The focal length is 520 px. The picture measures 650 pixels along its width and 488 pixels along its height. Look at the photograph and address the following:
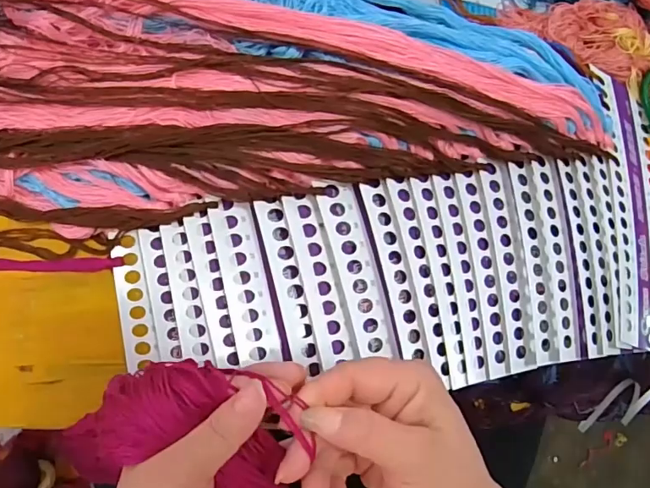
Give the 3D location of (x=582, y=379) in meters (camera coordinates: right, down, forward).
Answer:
(0.229, 0.100, 0.401)

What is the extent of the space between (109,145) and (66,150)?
3.3 centimetres

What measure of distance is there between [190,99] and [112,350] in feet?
0.640

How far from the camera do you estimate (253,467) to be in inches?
8.78

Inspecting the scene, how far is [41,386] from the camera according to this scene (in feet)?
1.139

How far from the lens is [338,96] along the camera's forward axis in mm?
344

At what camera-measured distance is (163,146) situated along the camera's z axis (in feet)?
1.100

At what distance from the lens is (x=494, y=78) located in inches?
14.30

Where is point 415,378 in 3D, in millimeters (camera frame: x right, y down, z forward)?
(42, 57, 223)

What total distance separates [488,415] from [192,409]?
29.0 centimetres

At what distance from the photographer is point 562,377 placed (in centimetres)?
39.4

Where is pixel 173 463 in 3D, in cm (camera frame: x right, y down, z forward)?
(-5.9, 8.9, 19.1)

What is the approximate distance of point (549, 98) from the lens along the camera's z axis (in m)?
0.368

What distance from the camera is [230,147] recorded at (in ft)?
1.115

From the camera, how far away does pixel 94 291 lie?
358mm
